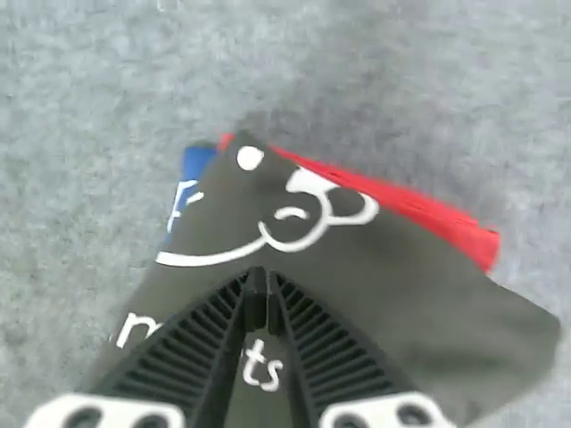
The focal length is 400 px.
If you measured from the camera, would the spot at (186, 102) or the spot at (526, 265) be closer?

That would be the spot at (186, 102).

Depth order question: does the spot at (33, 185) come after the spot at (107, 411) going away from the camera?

Yes

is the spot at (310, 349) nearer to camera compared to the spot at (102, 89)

Yes

